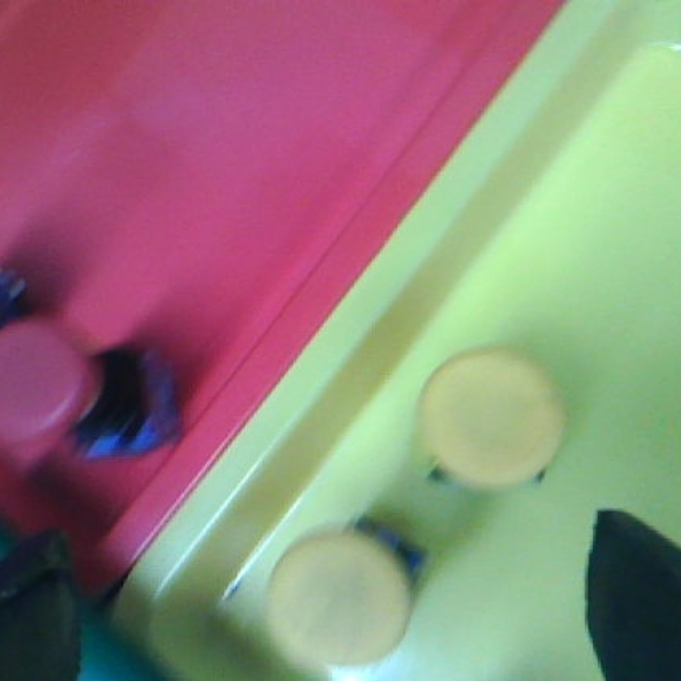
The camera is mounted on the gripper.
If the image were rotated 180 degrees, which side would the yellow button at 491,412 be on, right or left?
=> left
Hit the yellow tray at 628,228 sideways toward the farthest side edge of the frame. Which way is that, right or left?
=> left
